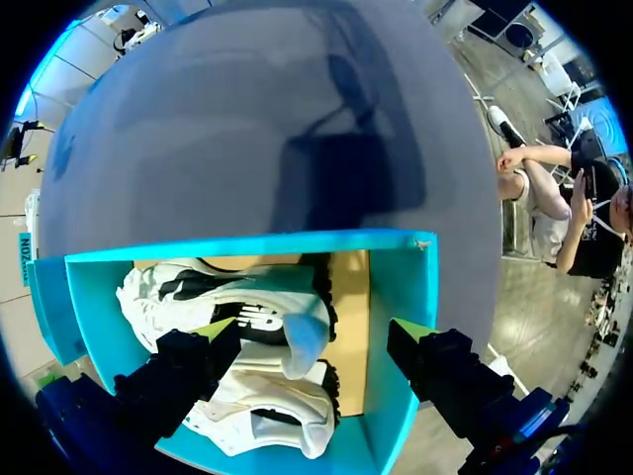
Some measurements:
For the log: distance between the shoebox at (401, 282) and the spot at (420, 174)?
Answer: approximately 168 mm
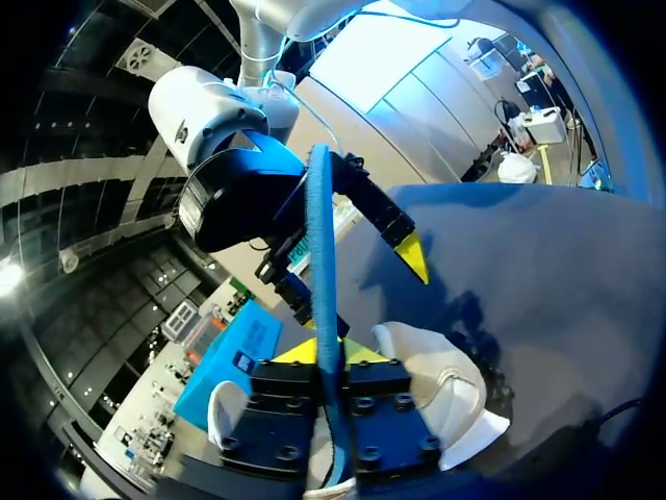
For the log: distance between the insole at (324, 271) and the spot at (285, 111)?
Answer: approximately 276 mm
